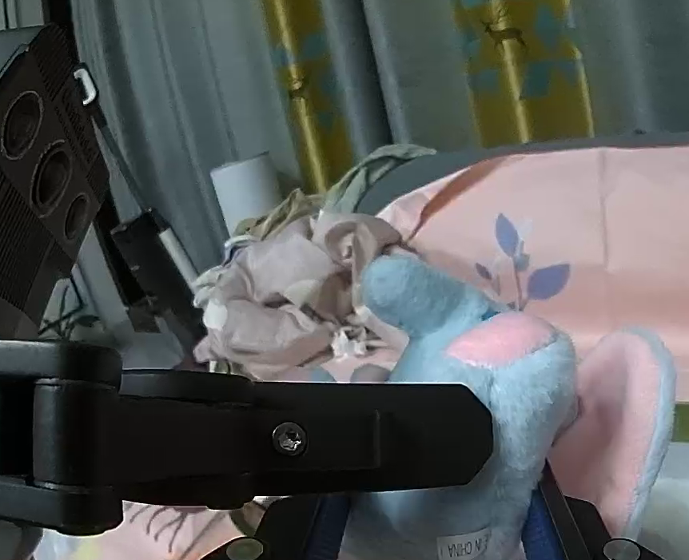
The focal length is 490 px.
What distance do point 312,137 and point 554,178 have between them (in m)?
0.757

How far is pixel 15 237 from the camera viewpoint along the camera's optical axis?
11.1cm

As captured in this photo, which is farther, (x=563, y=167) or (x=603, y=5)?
(x=603, y=5)

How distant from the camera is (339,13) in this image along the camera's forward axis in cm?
95.5

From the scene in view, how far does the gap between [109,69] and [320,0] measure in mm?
957

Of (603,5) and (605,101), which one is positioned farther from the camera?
(605,101)

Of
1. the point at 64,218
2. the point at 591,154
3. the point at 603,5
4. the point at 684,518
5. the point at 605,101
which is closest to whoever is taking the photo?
the point at 64,218

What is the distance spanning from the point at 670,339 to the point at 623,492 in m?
0.443

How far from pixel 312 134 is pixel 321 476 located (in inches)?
45.87

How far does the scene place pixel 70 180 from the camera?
136 mm

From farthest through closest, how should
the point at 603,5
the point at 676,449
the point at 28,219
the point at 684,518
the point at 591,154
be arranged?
1. the point at 603,5
2. the point at 591,154
3. the point at 676,449
4. the point at 684,518
5. the point at 28,219

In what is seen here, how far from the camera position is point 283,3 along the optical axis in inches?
41.87

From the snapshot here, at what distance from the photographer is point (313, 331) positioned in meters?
0.584

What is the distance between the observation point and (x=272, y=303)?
1.993ft

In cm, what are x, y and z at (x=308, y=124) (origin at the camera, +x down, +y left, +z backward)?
(-37.8, 9.7, -116.1)

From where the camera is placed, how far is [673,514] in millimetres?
242

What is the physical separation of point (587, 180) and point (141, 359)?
6.433 ft

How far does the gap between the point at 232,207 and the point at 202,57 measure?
517 millimetres

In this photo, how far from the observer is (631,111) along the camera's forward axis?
2.546ft

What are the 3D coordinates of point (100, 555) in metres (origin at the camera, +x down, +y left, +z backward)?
(0.243, 0.241, -0.368)

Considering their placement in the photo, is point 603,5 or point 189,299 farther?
point 189,299

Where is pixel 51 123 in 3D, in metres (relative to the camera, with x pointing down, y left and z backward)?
(-0.044, 0.082, -0.114)

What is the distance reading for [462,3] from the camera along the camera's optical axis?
86.6cm
